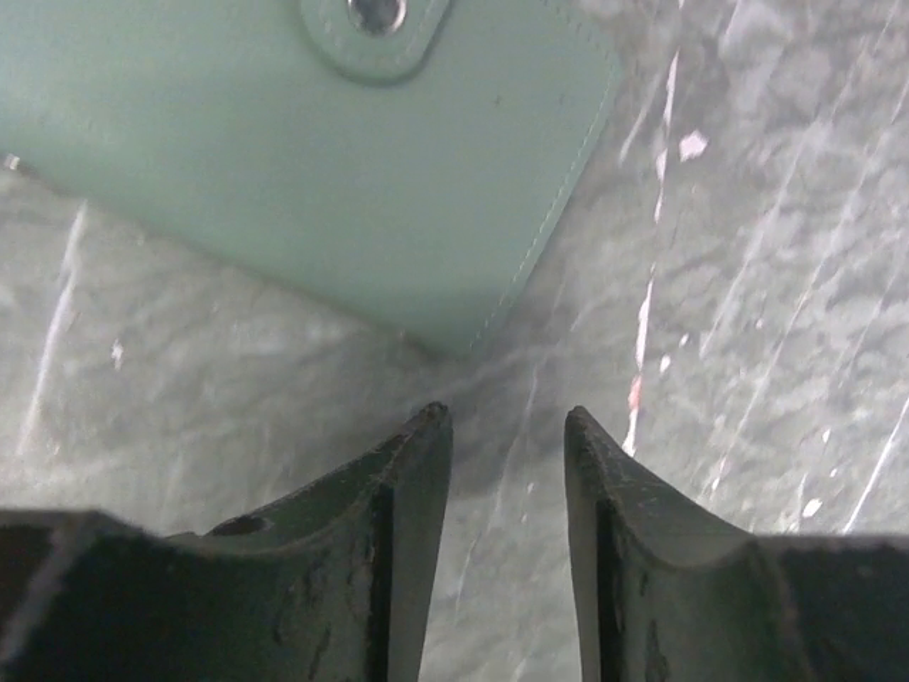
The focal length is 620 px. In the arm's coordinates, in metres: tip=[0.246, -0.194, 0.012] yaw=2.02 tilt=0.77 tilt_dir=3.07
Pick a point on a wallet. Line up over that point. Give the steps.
Wallet: pixel (344, 138)
Where the gripper would land: (490, 405)
Gap right in the picture ~ -0.034 m
Gap up in the picture ~ 0.062 m
Picture right, in the arm's axes = (cos(yaw), sin(yaw)) = (cos(2.02), sin(2.02)) = (-0.434, 0.901)
Picture up, in the arm's axes = (-sin(yaw), cos(yaw)) = (-0.901, -0.434)
Move = gap right * picture right + gap up * picture up = -0.034 * (-0.434, 0.901) + 0.062 * (-0.901, -0.434) = (-0.041, -0.058) m
New position = tip + move = (0.246, -0.194) + (-0.041, -0.058) = (0.205, -0.252) m
Length of the move = sqrt((-0.041)**2 + (-0.058)**2) = 0.071 m
Lined up before moving (within 0.02 m)? 0.071 >= 0.02, so no
